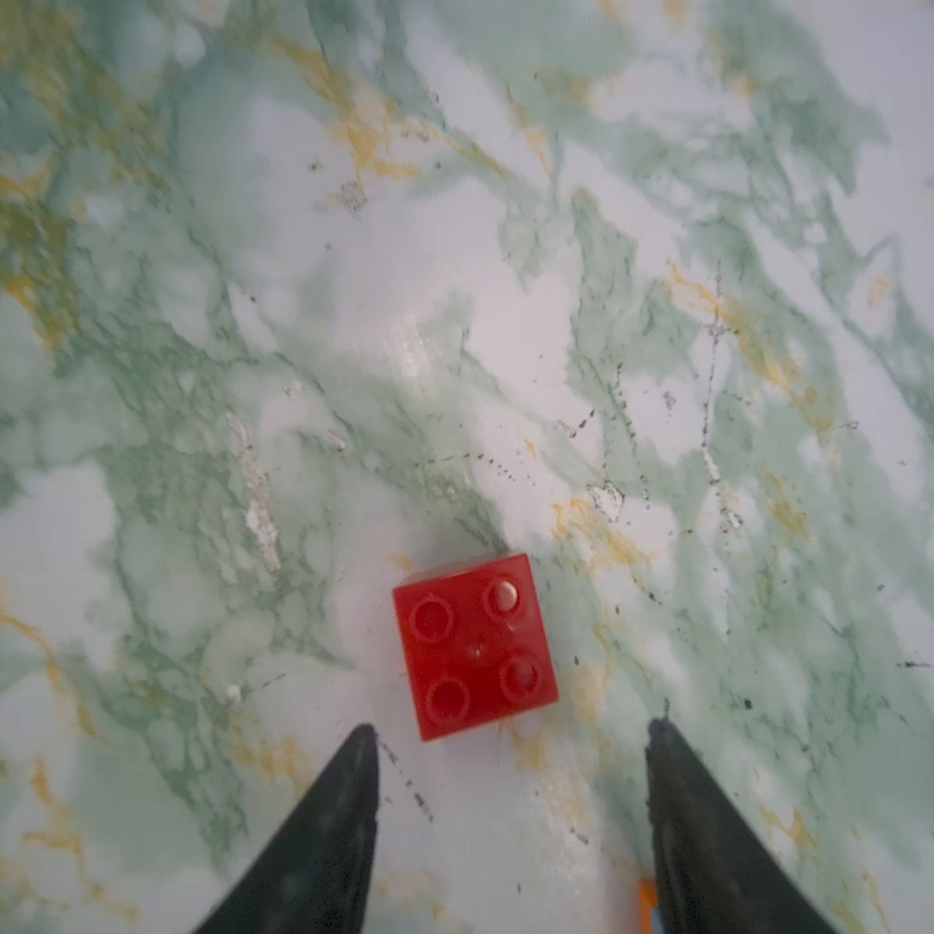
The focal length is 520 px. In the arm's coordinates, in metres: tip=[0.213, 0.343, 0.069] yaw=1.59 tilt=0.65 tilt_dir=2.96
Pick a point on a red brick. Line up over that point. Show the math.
Red brick: at (474, 642)
Spot straight below the gripper: (505, 718)
Gap right in the picture ≈ -0.008 m
Gap up in the picture ≈ 0.016 m
Picture right, in the arm's axes = (cos(yaw), sin(yaw)) = (cos(1.59), sin(1.59)) = (-0.019, 1.000)
Picture up, in the arm's axes = (-sin(yaw), cos(yaw)) = (-1.000, -0.019)
Move = gap right × picture right + gap up × picture up = -0.008 × (-0.019, 1.000) + 0.016 × (-1.000, -0.019) = (-0.016, -0.008) m
New position = tip + move = (0.213, 0.343) + (-0.016, -0.008) = (0.197, 0.335) m
Distance to move = √((-0.016)² + (-0.008)²) = 0.018 m
Lined up before the move (within 0.02 m)? 0.018 < 0.02, so yes
